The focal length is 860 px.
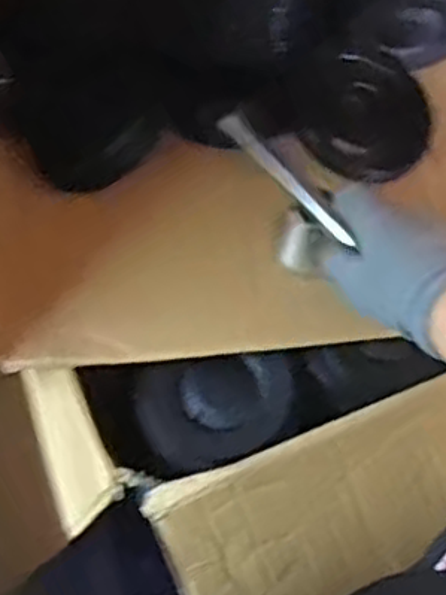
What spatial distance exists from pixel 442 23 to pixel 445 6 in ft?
0.046

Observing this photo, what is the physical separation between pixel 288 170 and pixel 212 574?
290 millimetres

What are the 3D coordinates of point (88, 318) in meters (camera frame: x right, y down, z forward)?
(-0.101, 0.015, 0.664)

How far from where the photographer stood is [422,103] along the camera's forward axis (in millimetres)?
699

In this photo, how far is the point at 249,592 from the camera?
0.626 metres

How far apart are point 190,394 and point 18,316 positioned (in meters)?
0.139

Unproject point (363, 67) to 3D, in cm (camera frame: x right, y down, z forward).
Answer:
(11.5, -18.7, 68.7)

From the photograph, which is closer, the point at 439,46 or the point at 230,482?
the point at 230,482

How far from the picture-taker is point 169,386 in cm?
65.2

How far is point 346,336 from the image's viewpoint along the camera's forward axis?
0.649 m

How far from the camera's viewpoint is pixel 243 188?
2.313ft

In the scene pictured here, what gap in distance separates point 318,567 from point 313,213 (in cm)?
25.2

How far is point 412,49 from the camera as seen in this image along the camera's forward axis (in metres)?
0.692

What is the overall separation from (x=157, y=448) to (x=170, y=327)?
89 millimetres

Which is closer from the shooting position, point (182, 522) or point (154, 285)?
point (182, 522)

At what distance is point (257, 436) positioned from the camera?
0.647 meters

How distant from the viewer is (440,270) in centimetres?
50.6

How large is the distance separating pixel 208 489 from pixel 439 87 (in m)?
0.375

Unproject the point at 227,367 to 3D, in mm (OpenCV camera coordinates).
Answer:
(4, 52, 660)

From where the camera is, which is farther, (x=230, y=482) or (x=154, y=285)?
(x=154, y=285)

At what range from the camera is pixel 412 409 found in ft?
1.953
